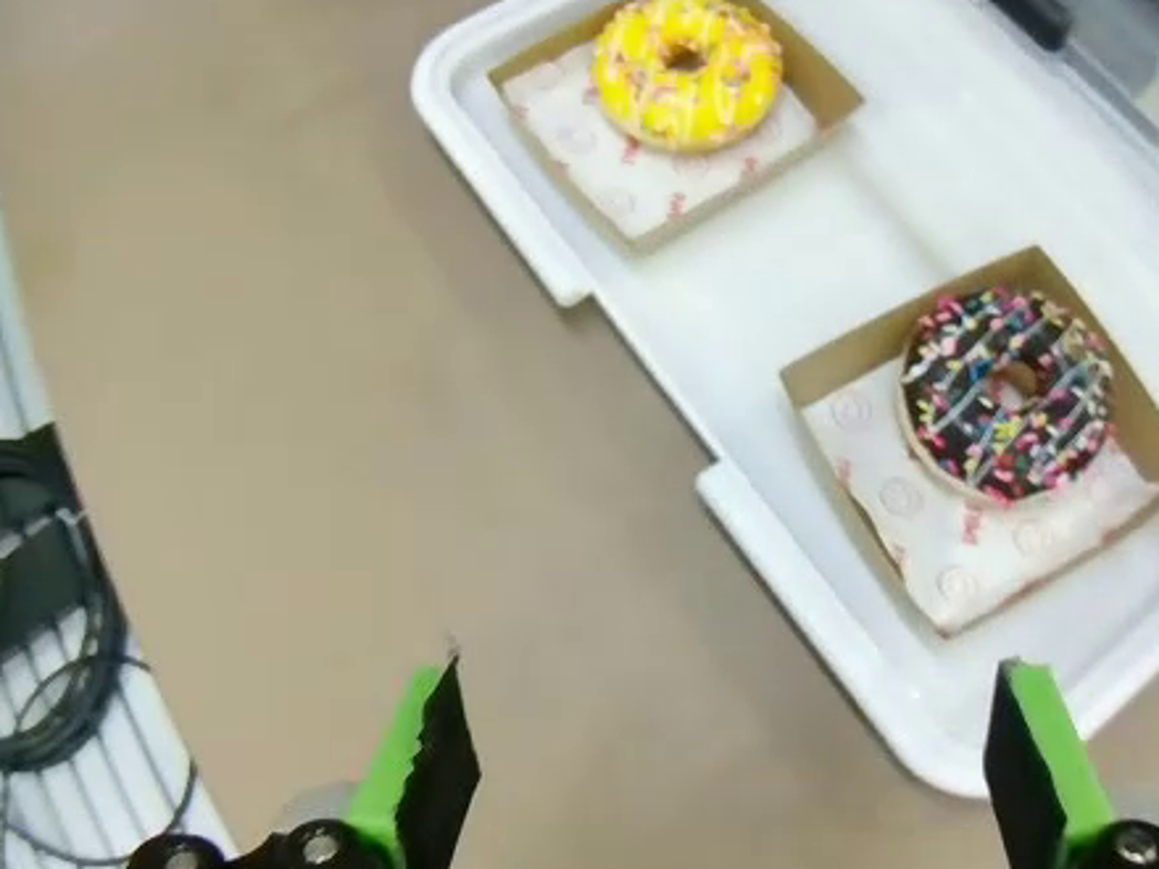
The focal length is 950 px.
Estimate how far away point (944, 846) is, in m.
0.358
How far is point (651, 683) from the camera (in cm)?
38.1
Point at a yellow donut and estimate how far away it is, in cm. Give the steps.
Pixel: (688, 72)
Endpoints: (593, 72), (781, 72)
Size in the image = 781 - 593 = 188 px
True size ≈ 9.3 cm
Depth = focal length · true size / size in the image = 950 · 9.3 / 188 = 47.0 cm
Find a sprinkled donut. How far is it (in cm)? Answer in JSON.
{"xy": [1004, 369], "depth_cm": 38.6}
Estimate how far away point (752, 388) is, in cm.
41.9
